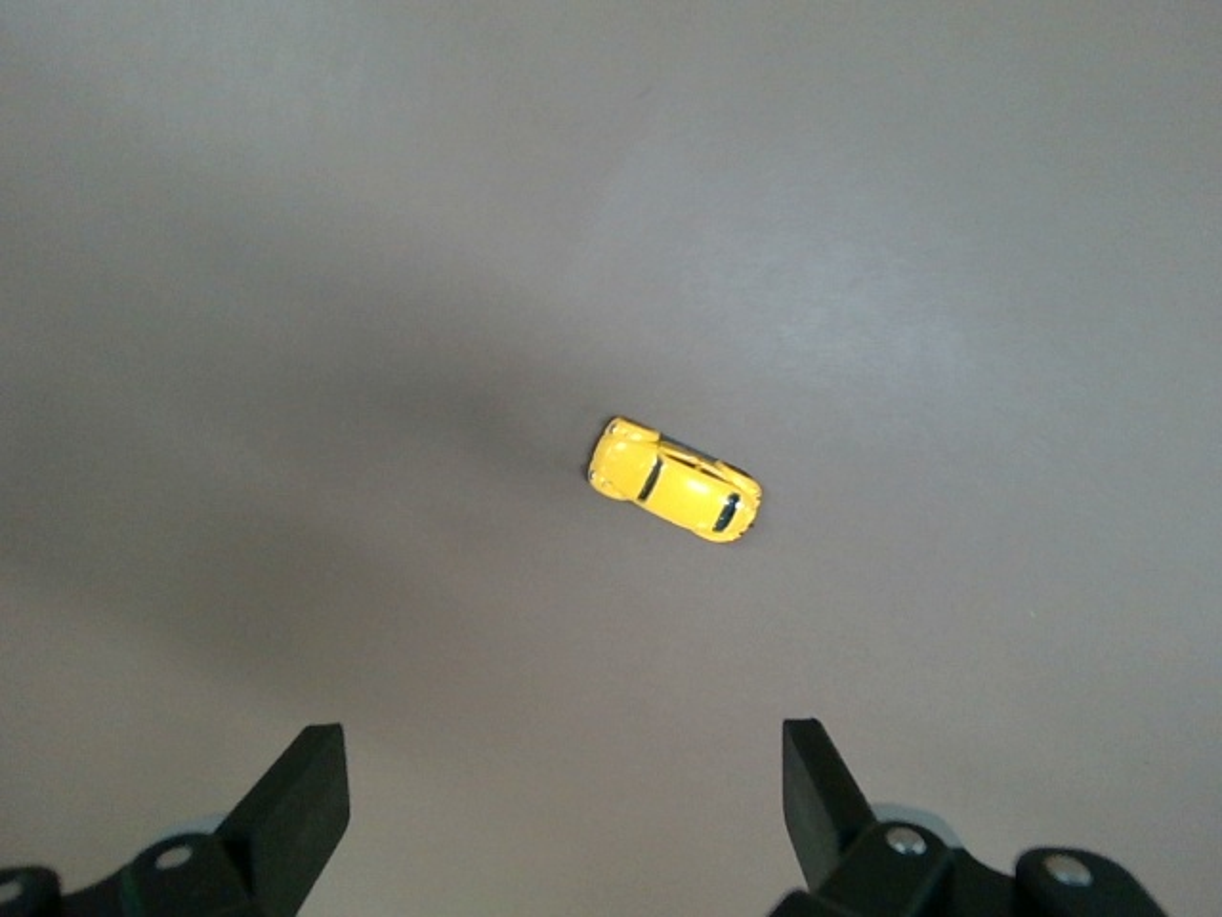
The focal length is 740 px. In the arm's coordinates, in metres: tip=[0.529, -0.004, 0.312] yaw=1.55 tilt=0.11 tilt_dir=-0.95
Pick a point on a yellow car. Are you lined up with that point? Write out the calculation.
Yellow car: pixel (676, 482)
Going straight down, the gripper lands at: (632, 482)
Gap right in the image ≈ 0.025 m
Gap up in the image ≈ 0.001 m
Image right, in the arm's axes = (cos(yaw), sin(yaw)) = (cos(1.55), sin(1.55)) = (0.021, 1.000)
Image up, in the arm's axes = (-sin(yaw), cos(yaw)) = (-1.000, 0.021)
Move = gap right × image right + gap up × image up = 0.025 × (0.021, 1.000) + 0.001 × (-1.000, 0.021) = (0.000, 0.025) m
New position = tip + move = (0.529, -0.004) + (0.000, 0.025) = (0.529, 0.021) m
Distance to move = √(0.000² + 0.025²) = 0.025 m
Lined up (within 0.02 m)? 0.025 ≥ 0.02, so no
